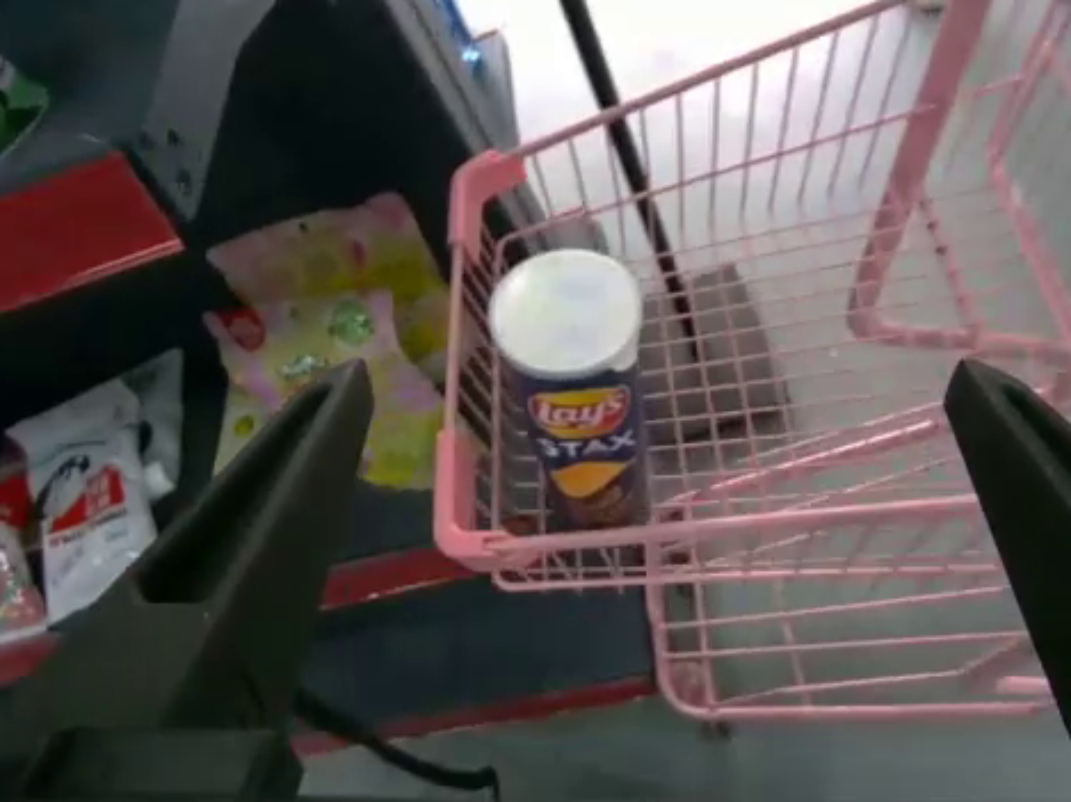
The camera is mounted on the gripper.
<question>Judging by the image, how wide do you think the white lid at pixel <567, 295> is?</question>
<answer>The white lid at pixel <567, 295>: about 6.9 cm.</answer>
